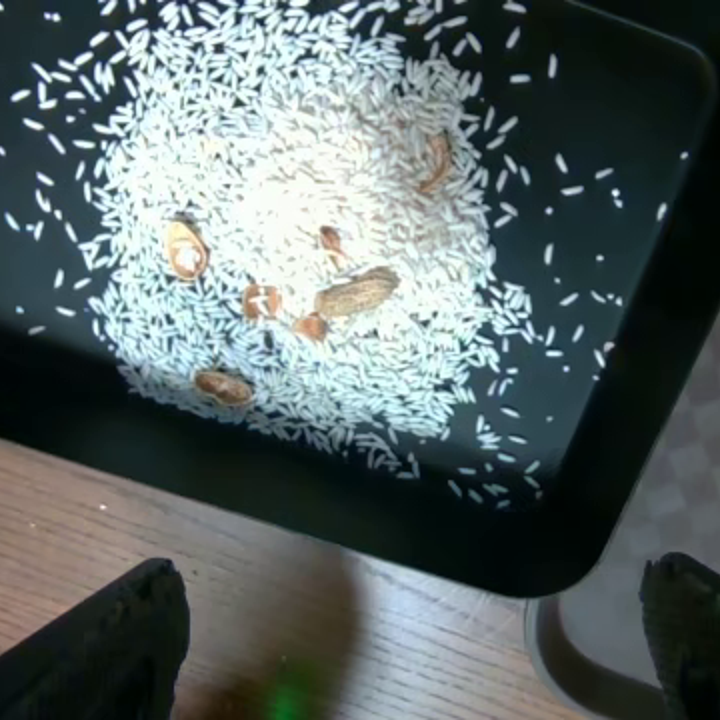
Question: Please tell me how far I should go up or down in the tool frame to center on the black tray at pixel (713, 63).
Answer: 67 mm up.

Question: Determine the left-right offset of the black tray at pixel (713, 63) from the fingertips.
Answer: 92 mm right.

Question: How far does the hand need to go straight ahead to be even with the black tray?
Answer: 143 mm.

